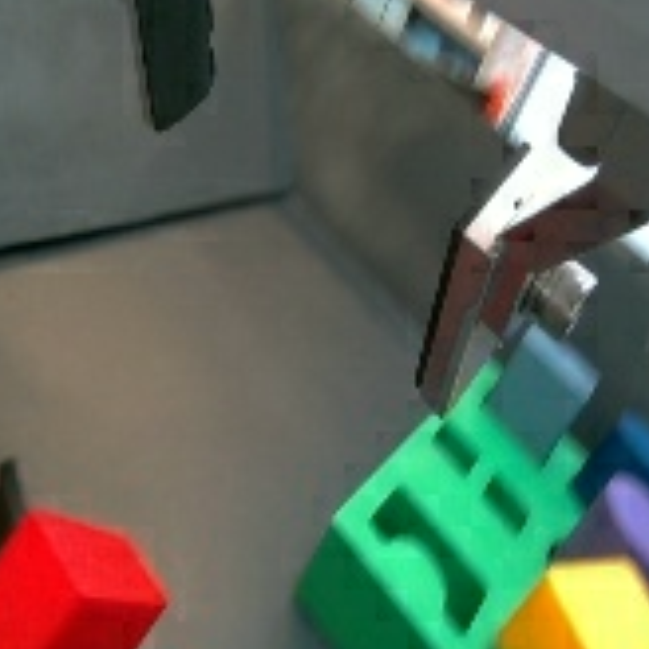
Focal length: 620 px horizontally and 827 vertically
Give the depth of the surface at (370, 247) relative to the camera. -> 60.3 cm.
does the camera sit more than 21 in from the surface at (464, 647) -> Nope.
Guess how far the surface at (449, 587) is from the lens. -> 35.0 cm.
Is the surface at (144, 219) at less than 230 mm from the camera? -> Nope.
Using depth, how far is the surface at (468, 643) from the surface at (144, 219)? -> 32.6 cm.
